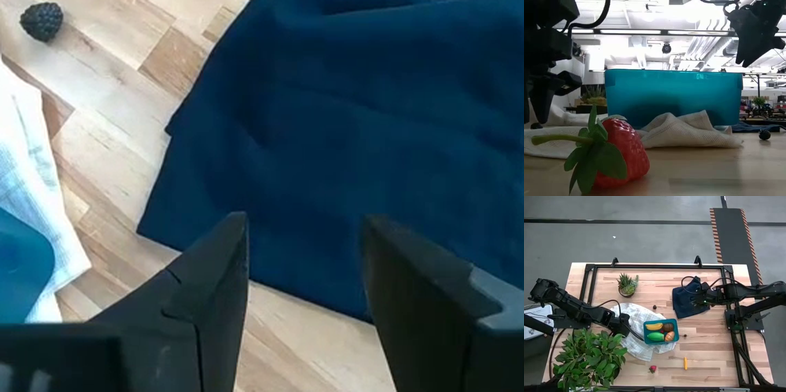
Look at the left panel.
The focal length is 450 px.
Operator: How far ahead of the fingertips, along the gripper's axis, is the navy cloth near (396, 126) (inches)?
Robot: ~6.0 in
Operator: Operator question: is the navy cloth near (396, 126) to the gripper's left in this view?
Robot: No
